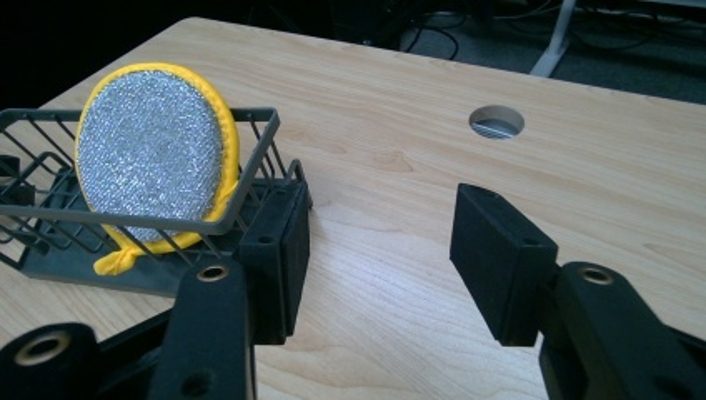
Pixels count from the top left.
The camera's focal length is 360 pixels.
1. Find a scrubber and give the pixel.
(x=154, y=154)
2. Checking: how far is pixel (x=660, y=287) from my camera right now? Roughly is fine.
About 23 cm.
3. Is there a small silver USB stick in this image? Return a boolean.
False
4. what is distance of pixel (x=635, y=42) to the camera
Roughly is fine.
About 146 cm.
